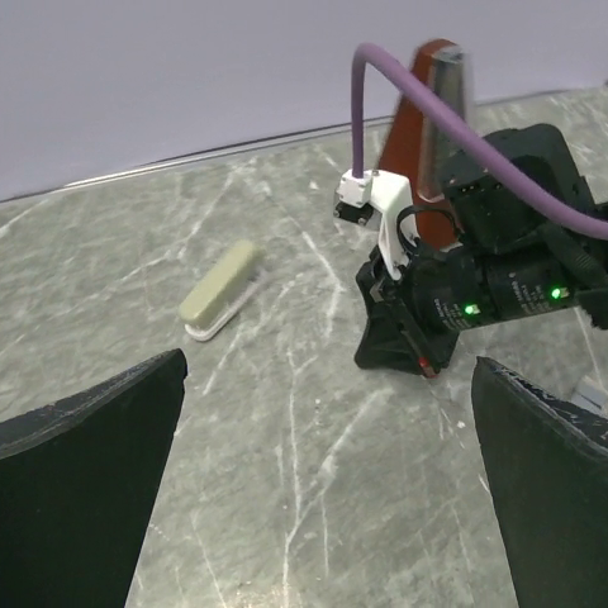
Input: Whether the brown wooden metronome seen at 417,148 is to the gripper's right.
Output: yes
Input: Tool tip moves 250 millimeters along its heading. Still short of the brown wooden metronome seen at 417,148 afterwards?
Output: yes
